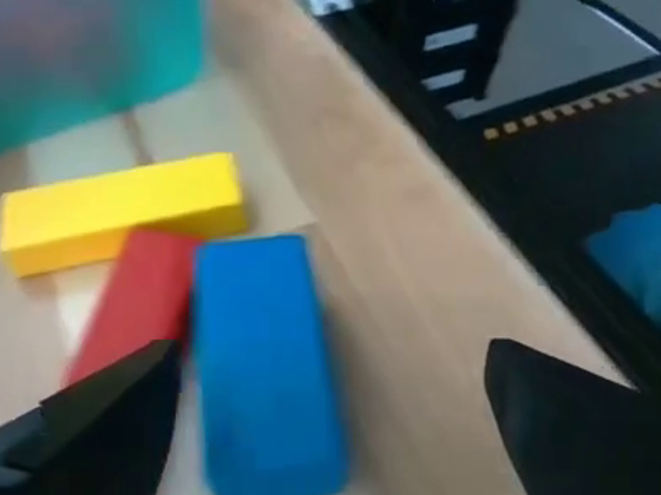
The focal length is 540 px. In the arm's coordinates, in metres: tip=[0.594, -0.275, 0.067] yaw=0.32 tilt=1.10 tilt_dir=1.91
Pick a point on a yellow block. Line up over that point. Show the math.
Yellow block: pixel (124, 213)
Spot straight below the gripper: (337, 394)
Offset right in the picture ≈ -0.062 m
Offset up in the picture ≈ 0.068 m
Picture right, in the arm's axes = (cos(yaw), sin(yaw)) = (cos(0.32), sin(0.32)) = (0.949, 0.315)
Picture up, in the arm's axes = (-sin(yaw), cos(yaw)) = (-0.315, 0.949)
Move = offset right × picture right + offset up × picture up = -0.062 × (0.949, 0.315) + 0.068 × (-0.315, 0.949) = (-0.080, 0.045) m
Goal = tip + move = (0.594, -0.275) + (-0.080, 0.045) = (0.514, -0.230) m
Length of the move = √((-0.080)² + 0.045²) = 0.092 m
Lined up already (within 0.02 m)? 0.092 ≥ 0.02, so no
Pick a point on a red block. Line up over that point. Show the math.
Red block: pixel (131, 306)
Spot straight below the gripper: (337, 394)
Offset right in the picture ≈ -0.055 m
Offset up in the picture ≈ 0.034 m
Picture right, in the arm's axes = (cos(yaw), sin(yaw)) = (cos(0.32), sin(0.32)) = (0.949, 0.315)
Picture up, in the arm's axes = (-sin(yaw), cos(yaw)) = (-0.315, 0.949)
Move = offset right × picture right + offset up × picture up = -0.055 × (0.949, 0.315) + 0.034 × (-0.315, 0.949) = (-0.063, 0.015) m
Goal = tip + move = (0.594, -0.275) + (-0.063, 0.015) = (0.531, -0.260) m
Length of the move = √((-0.063)² + 0.015²) = 0.065 m
Lined up already (within 0.02 m)? 0.065 ≥ 0.02, so no
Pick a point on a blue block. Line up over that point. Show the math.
Blue block: pixel (268, 367)
Spot straight below the gripper: (337, 394)
Offset right in the picture ≈ -0.015 m
Offset up in the picture ≈ 0.007 m
Picture right, in the arm's axes = (cos(yaw), sin(yaw)) = (cos(0.32), sin(0.32)) = (0.949, 0.315)
Picture up, in the arm's axes = (-sin(yaw), cos(yaw)) = (-0.315, 0.949)
Move = offset right × picture right + offset up × picture up = -0.015 × (0.949, 0.315) + 0.007 × (-0.315, 0.949) = (-0.016, 0.002) m
Goal = tip + move = (0.594, -0.275) + (-0.016, 0.002) = (0.578, -0.273) m
Length of the move = √((-0.016)² + 0.002²) = 0.016 m
Lined up already (within 0.02 m)? 0.016 < 0.02, so yes
